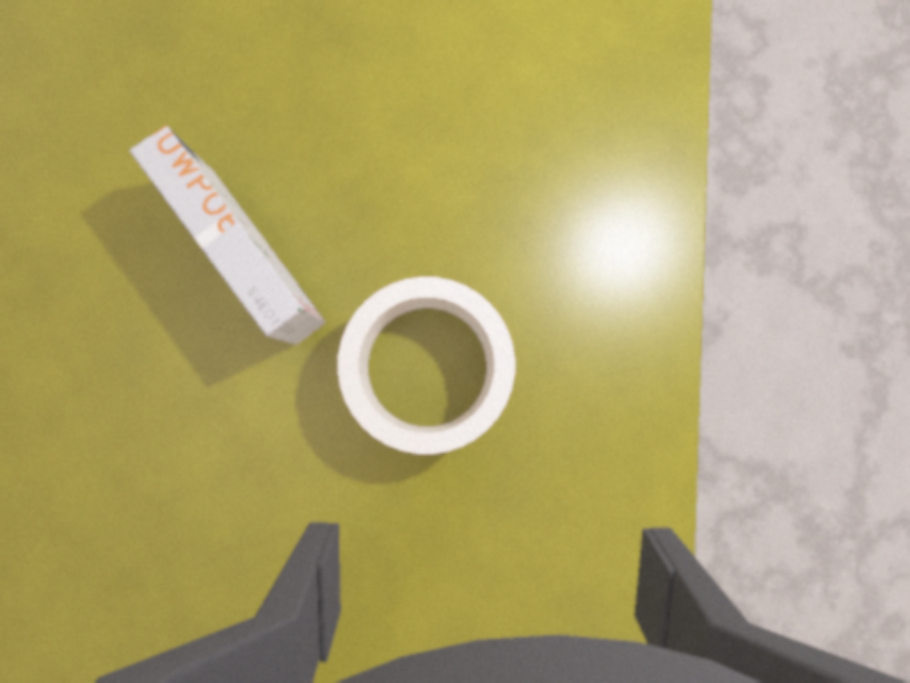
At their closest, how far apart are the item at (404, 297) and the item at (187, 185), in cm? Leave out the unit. 2.1
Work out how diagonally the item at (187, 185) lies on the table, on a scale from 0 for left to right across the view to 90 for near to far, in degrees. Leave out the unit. 53
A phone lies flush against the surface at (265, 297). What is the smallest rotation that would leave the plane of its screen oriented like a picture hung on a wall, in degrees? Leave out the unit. 90
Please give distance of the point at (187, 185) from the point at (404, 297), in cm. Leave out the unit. 12.7
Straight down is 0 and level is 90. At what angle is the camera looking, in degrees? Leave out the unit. 5
